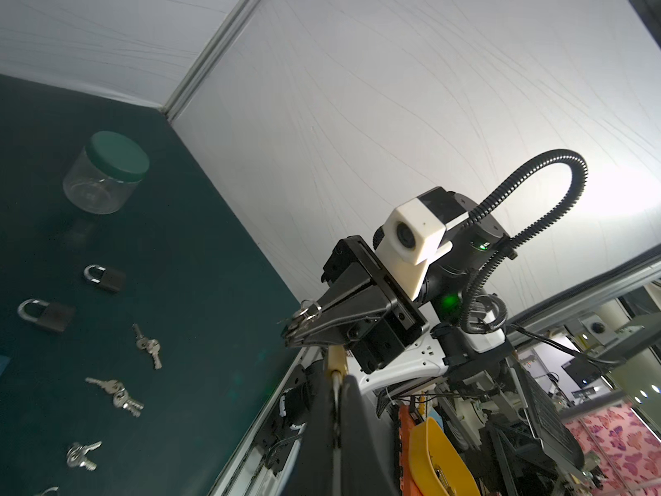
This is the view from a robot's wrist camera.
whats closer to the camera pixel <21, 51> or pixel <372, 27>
Pixel <21, 51>.
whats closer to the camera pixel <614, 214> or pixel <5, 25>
Pixel <5, 25>.
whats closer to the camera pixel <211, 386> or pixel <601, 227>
Pixel <211, 386>.
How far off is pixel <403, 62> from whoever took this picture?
25.2 in.
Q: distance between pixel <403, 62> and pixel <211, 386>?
29.4 in.
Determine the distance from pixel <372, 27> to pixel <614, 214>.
26.4 in.
